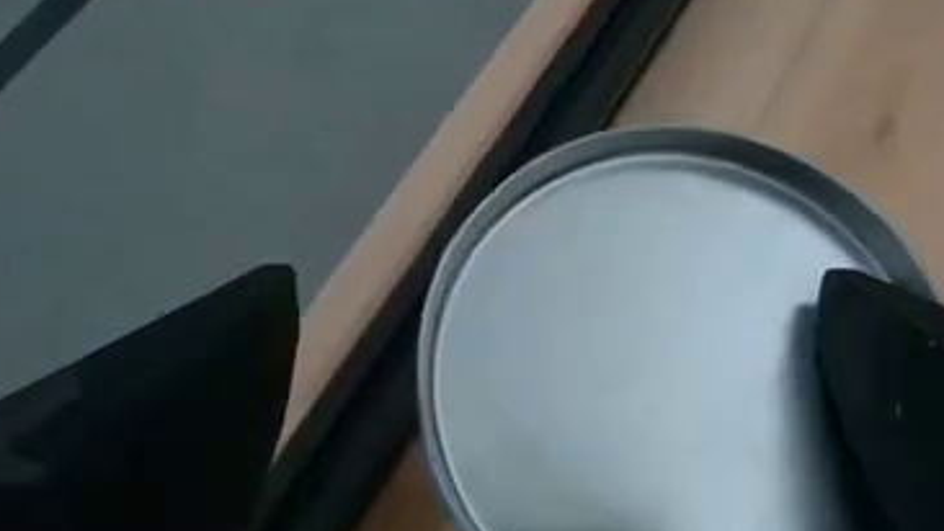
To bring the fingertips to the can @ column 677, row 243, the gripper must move 0.5 in to the right, 0.4 in up and 0.0 in forward.
